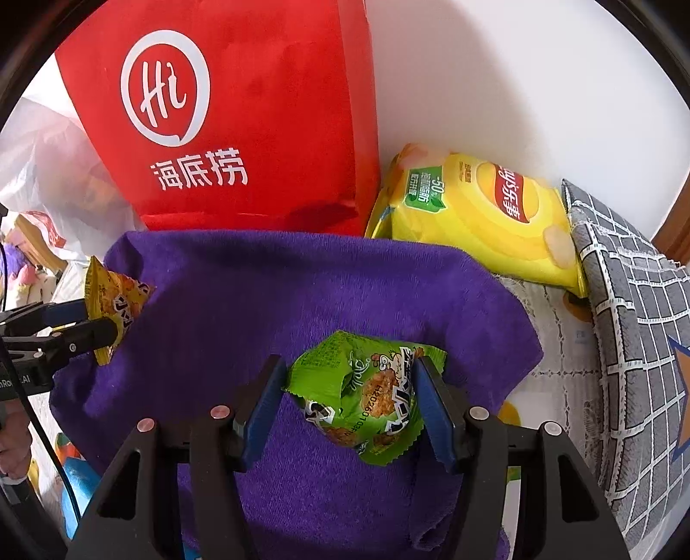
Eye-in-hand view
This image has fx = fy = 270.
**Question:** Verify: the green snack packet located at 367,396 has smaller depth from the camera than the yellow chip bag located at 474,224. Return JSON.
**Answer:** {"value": true}

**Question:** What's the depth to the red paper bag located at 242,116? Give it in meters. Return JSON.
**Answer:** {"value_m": 0.106}

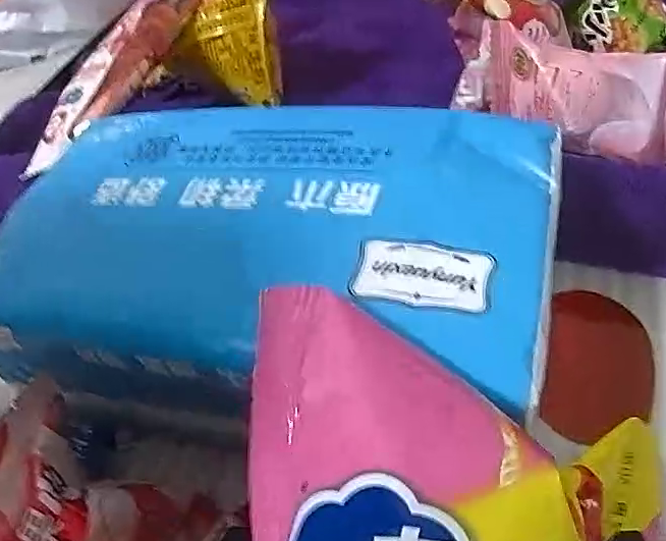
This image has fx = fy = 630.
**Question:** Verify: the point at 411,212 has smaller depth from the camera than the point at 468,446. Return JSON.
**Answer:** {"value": false}

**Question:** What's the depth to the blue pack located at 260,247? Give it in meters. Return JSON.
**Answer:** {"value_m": 0.136}

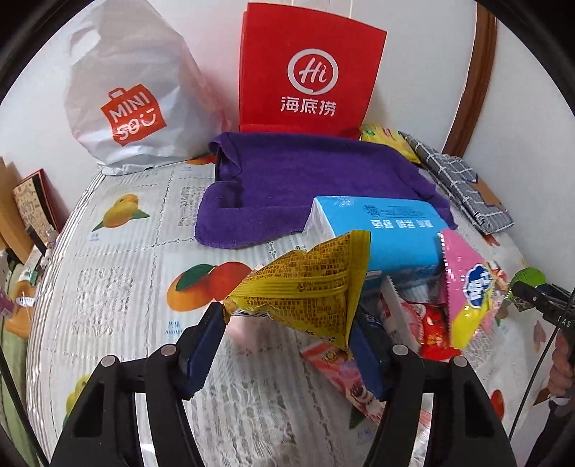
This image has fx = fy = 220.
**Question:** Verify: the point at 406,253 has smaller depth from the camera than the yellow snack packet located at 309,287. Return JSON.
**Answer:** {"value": false}

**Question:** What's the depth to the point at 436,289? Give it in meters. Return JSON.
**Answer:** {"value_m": 0.212}

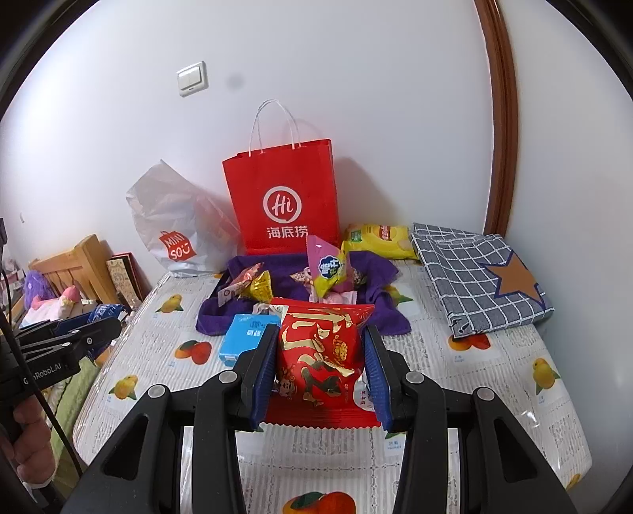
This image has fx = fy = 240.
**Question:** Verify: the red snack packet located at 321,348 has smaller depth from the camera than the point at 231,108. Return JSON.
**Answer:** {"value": true}

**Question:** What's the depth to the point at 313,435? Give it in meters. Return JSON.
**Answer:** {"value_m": 0.259}

